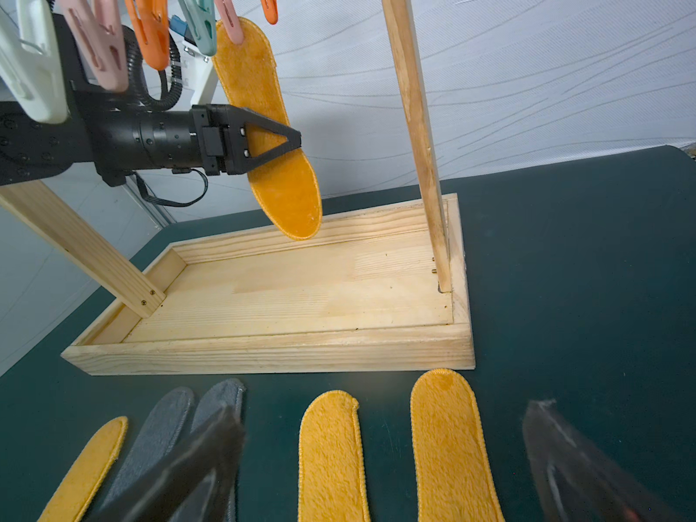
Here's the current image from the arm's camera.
Robot: what's my move to the pink clothespin @ (231,24) in my own frame, on all axes?
[1] 5.2 inches left, 5.6 inches up and 9.8 inches forward
[2] 5.2 inches right, 5.6 inches down and 9.8 inches forward
[3] 5.2 inches right, 5.6 inches up and 9.8 inches forward
[4] 5.2 inches left, 5.6 inches down and 9.8 inches forward
=> 1
